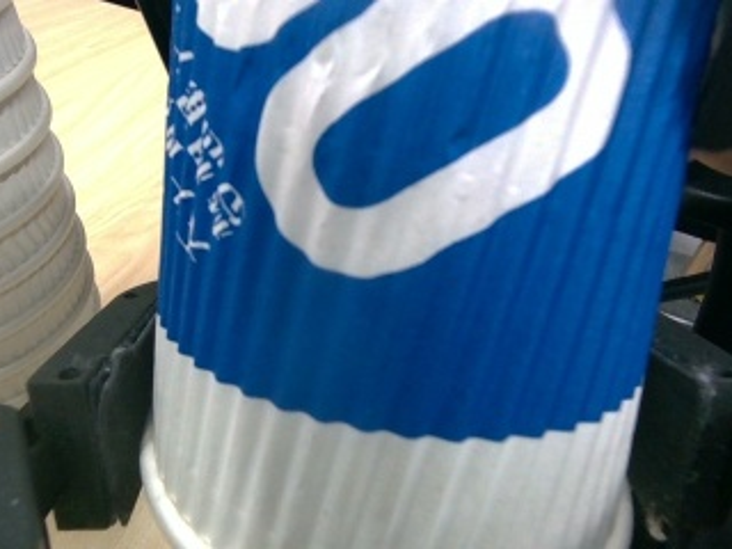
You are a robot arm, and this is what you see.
### How long would a straight line from point <124, 387> to point <37, 447> be?
A. 27 millimeters
B. 12 millimeters
B

### Point <152, 94> and point <37, 447>: which is further from the camera?
A. point <37, 447>
B. point <152, 94>
B

### Taking depth into account, what's the distance between point <152, 94> and point <35, 88>?
A. 303 millimeters
B. 199 millimeters
A

